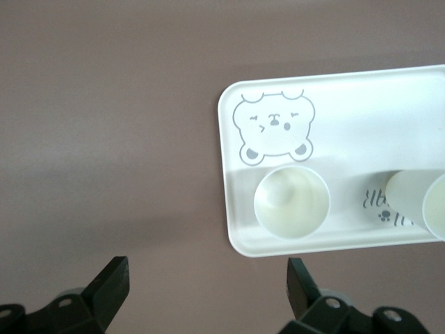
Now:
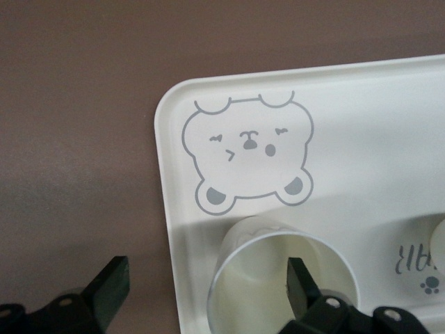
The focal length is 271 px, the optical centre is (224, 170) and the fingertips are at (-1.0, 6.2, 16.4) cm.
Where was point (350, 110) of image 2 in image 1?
[339, 102]
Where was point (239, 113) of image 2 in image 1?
[268, 102]
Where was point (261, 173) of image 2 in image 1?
[280, 140]
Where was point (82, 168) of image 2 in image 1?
[167, 138]
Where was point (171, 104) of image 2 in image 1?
[227, 96]
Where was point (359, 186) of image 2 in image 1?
[342, 151]
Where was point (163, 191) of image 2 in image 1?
[222, 150]
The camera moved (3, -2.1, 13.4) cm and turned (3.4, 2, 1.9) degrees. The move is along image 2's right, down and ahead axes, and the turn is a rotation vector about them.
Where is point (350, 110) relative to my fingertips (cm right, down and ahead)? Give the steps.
In image 1: (339, 102)
Lens distortion: small
Without the rotation = (339, 102) rotated by (-3.4, -2, -1.9) degrees = (325, 116)
Parallax in x = 325 - 350 = -25 px
Pixels from centre = 325 - 224 = 101 px
Depth = (focal length × move right - pixels from centre × move ahead) / parallax = (271 × 3 - 101 × 13.4) / (-25) = (813 - 1353.4) / (-25) = -540.4 / (-25) = 21.6 cm
Right of the camera = (x - centre x) × depth / focal length = (350 - 224) × 21.6 / 271 = 10.0 cm
Down from the camera = (y - centre y) × depth / focal length = (110 - 170) × 21.6 / 271 = -4.8 cm
From the fingertips = (right, down, depth) - fingertips = (10.0, -4.8, 21.6) - (-1.0, 6.2, 16.4) = (11.0, -11.0, 5.2) cm
Is that point where the fingertips would close? no
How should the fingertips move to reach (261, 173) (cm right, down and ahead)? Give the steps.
In image 1: (280, 140)
Lens distortion: small
Without the rotation = (280, 140) rotated by (-3.4, -2, -1.9) degrees = (269, 155)
Parallax in y = 155 - 173 = -18 px
Pixels from centre = 155 - 170 = -15 px
Depth = (focal length × move down - pixels from centre × move ahead) / parallax = (271 × (-2.1) - (-15) × 13.4) / (-18) = (-569.1 - (-201)) / (-18) = -368.1 / (-18) = 20.5 cm
Right of the camera = (x - centre x) × depth / focal length = (261 - 224) × 20.5 / 271 = 2.8 cm
Down from the camera = (y - centre y) × depth / focal length = (173 - 170) × 20.5 / 271 = 0.2 cm
From the fingertips = (right, down, depth) - fingertips = (2.8, 0.2, 20.5) - (-1.0, 6.2, 16.4) = (3.8, -6.0, 4.1) cm
Is that point where the fingertips would close? no
